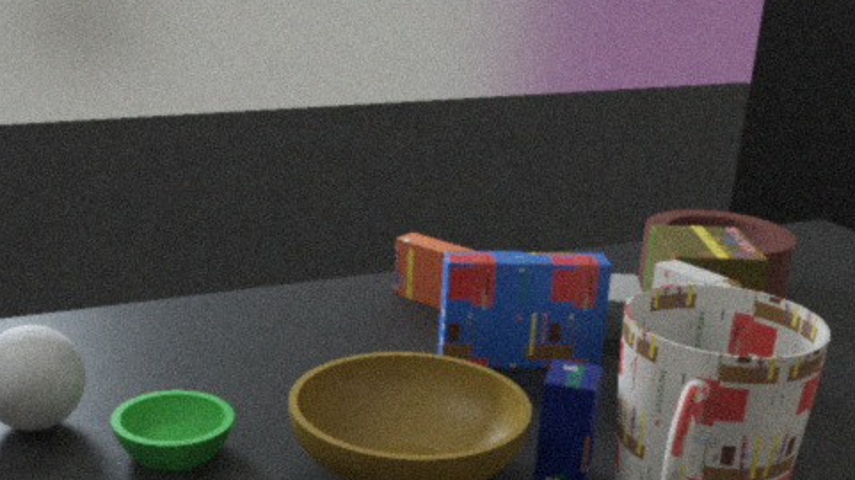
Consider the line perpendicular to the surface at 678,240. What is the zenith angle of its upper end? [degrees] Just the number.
1
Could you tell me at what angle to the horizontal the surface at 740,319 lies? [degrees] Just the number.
87
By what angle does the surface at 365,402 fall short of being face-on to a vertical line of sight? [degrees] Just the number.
45
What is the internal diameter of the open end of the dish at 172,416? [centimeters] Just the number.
5.5
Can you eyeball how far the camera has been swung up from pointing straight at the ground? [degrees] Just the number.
72
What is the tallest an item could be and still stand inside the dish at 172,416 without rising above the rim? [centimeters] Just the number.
1.5
